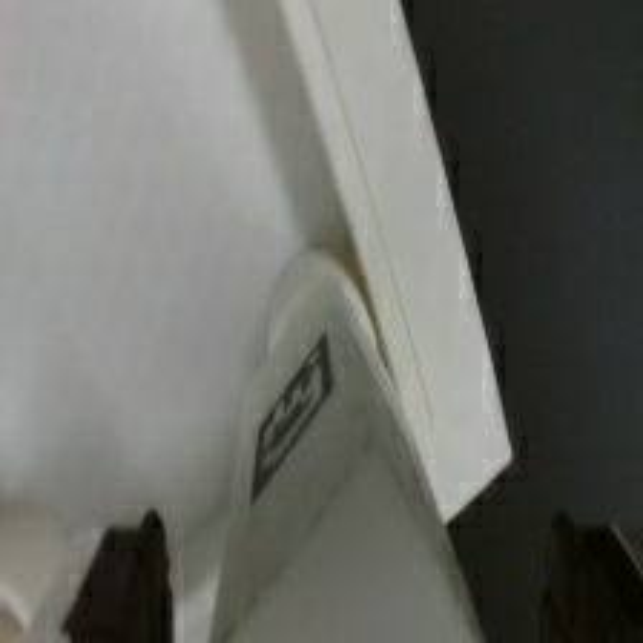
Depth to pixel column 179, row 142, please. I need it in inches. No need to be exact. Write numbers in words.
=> six inches
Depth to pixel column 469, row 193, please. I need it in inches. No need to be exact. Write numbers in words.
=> six inches
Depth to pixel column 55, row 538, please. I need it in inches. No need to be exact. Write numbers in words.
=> six inches
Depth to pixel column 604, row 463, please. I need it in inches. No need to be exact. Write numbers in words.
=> seven inches
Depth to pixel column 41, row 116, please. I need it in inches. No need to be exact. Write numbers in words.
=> six inches
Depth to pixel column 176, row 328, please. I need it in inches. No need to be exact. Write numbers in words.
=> six inches
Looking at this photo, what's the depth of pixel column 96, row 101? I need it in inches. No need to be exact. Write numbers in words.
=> six inches
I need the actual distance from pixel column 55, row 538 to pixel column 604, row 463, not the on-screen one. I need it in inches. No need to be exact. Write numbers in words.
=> eight inches
